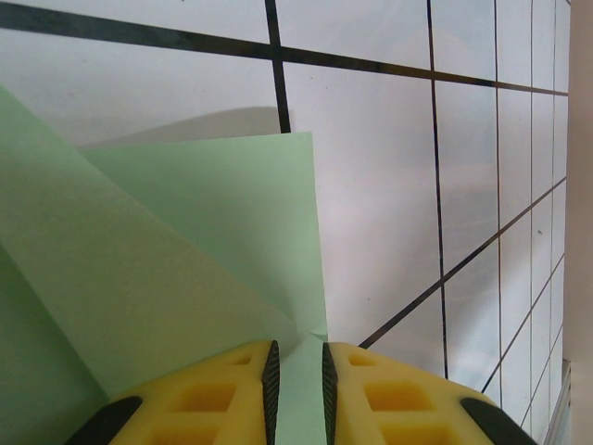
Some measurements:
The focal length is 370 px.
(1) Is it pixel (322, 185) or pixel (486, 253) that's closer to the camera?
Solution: Pixel (322, 185) is closest.
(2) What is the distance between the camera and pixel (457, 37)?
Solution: About 186mm.
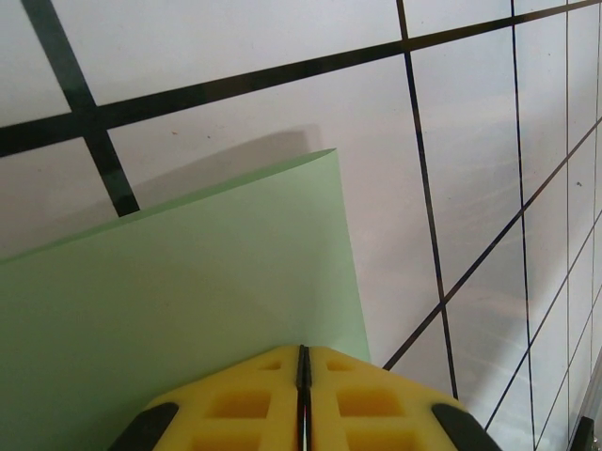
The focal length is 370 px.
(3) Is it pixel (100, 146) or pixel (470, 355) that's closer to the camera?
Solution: Pixel (100, 146) is closest.
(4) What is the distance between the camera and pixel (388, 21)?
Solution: About 112mm.
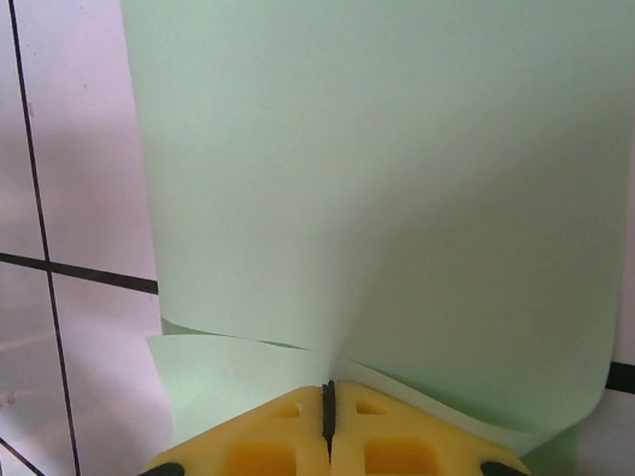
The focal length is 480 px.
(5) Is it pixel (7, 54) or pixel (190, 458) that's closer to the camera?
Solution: Pixel (190, 458) is closest.
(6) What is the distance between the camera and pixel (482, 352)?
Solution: About 74mm.
